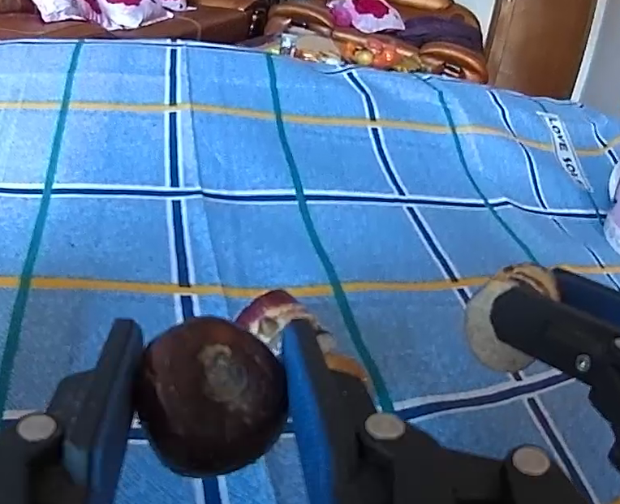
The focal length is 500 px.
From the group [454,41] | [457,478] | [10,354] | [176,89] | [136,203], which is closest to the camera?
[457,478]

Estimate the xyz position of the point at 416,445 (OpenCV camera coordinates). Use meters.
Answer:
(0.019, 0.033, 0.080)

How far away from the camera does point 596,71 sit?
140.14 inches

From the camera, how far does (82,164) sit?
0.280 metres

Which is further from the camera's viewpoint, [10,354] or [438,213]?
[438,213]

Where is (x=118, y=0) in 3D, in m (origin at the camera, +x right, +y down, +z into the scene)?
(-0.923, -1.262, 2.114)

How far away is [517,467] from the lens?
74 mm

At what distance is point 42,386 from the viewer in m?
0.165

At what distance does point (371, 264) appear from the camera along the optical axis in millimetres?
284

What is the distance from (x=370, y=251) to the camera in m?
0.295

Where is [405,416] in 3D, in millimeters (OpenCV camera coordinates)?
(42, 70, 201)

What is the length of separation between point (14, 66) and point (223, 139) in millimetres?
174

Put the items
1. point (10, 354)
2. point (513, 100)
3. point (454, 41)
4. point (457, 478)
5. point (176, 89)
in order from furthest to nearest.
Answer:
point (454, 41)
point (513, 100)
point (176, 89)
point (10, 354)
point (457, 478)

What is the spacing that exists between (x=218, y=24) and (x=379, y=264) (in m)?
2.800

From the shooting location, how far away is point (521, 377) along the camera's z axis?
231mm

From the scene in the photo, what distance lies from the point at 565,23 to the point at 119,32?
11.808ft

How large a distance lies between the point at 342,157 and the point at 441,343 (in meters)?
0.167

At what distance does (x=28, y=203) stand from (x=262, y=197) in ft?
0.466

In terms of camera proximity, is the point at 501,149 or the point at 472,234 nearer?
the point at 472,234

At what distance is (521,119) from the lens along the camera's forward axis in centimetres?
45.1

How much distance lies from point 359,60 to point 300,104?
164.5 centimetres

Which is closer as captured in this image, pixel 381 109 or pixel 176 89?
pixel 176 89

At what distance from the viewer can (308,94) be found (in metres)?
0.377
